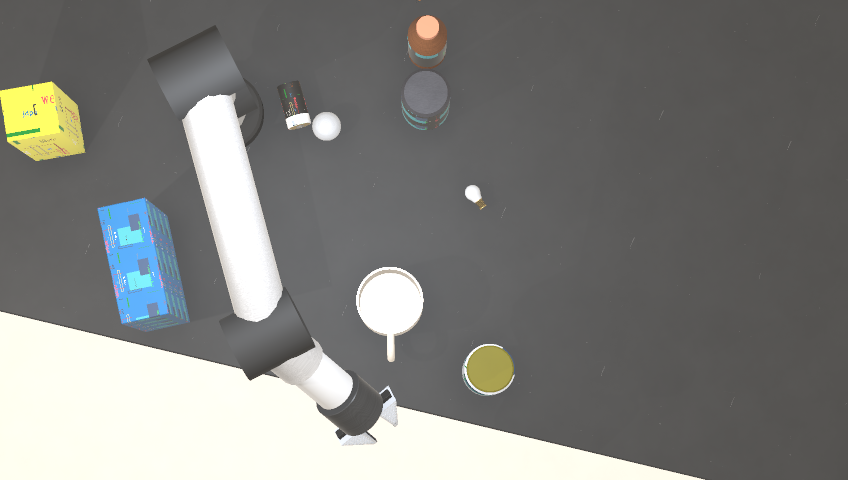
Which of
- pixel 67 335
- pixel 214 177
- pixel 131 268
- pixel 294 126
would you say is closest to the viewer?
pixel 214 177

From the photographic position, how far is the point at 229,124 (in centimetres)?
223.7

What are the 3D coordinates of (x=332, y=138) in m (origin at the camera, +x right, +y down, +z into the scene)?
(-0.126, -0.140, 2.633)

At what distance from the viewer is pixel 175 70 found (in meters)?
2.20

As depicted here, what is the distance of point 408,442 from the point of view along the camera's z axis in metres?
3.33

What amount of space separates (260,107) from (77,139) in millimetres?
252

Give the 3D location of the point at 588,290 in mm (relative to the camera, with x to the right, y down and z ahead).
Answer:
(227, 70, 2639)

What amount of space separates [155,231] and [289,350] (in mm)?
289

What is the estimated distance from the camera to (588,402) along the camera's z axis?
8.611 feet

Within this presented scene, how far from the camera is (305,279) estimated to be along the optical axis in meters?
2.64

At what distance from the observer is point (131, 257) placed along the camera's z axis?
2.42 m

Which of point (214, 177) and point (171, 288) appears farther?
point (171, 288)

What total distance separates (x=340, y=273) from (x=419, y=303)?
117mm

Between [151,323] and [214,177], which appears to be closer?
[214,177]

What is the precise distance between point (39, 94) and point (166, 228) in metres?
0.26

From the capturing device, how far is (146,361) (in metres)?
3.34

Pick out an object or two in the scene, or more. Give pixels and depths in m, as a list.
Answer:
- can (425, 99): 2.539 m
- bulb (475, 196): 2.631 m

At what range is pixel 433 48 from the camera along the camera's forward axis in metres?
2.55
